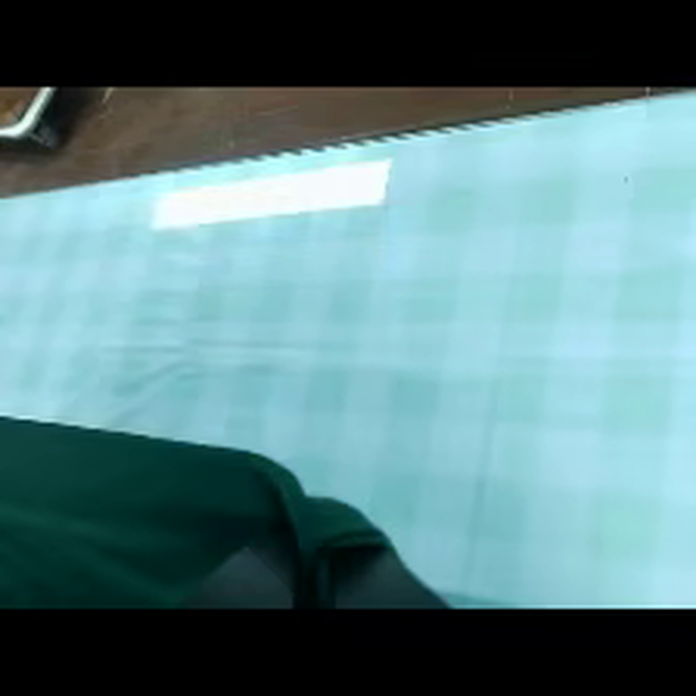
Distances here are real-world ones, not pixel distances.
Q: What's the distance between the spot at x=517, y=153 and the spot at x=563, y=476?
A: About 255 millimeters, straight-line.
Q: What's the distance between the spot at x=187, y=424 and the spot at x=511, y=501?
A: About 304 millimeters, straight-line.
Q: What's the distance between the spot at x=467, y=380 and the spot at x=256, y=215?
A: About 278 millimeters, straight-line.
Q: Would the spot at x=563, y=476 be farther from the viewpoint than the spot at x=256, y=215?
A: nope
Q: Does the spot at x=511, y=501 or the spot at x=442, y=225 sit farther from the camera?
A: That's the spot at x=442, y=225.
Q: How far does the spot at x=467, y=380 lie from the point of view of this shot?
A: The camera is 518 millimeters from the spot at x=467, y=380.
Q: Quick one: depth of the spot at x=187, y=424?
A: The camera is 651 millimeters from the spot at x=187, y=424.
